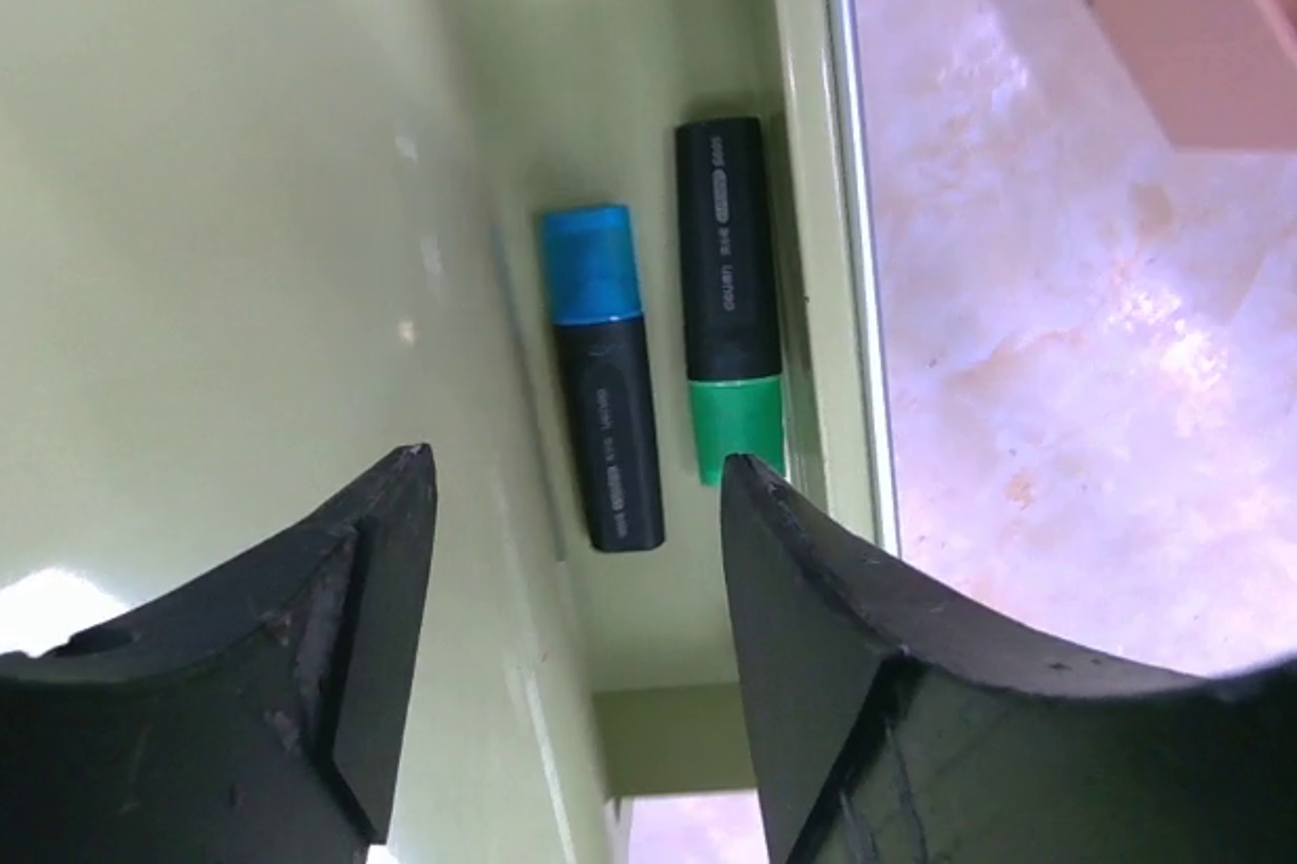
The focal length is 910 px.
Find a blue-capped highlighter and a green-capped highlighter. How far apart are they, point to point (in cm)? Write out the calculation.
Blue-capped highlighter: at (589, 280), depth: about 26.0 cm
Green-capped highlighter: at (724, 202), depth: about 25.3 cm
Difference across the image: about 4.3 cm
Depth difference = 26.0 - 25.3 = 0.7 cm
Total distance = sqrt(difference across the image^2 + depth difference^2) = sqrt(4.3^2 + 0.7^2) = 4.4 cm
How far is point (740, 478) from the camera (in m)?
0.130
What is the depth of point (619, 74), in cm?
26.1
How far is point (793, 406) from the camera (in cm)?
26.2
